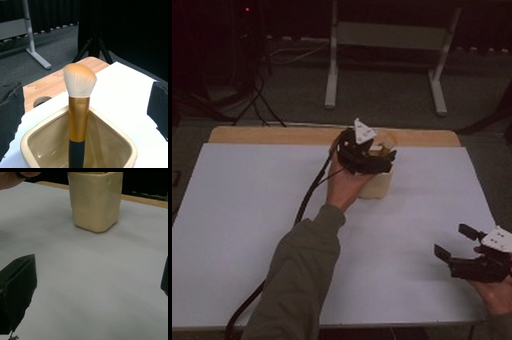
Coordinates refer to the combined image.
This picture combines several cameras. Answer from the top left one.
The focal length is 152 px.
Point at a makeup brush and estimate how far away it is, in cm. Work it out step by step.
Location: (78, 108)
Opposite edges: (79, 64), (84, 155)
Span in the image = sqrt((84 - 79)**2 + (155 - 64)**2) = 91 px
True span ~ 9.6 cm
Distance from the camera = focal length * true span / span in the image = 152 * 9.6 / 91 = 16.0 cm
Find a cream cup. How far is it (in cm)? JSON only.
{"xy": [122, 143], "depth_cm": 14.0}
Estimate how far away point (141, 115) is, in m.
0.298
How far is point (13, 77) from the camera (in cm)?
141.2
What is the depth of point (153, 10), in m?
1.034
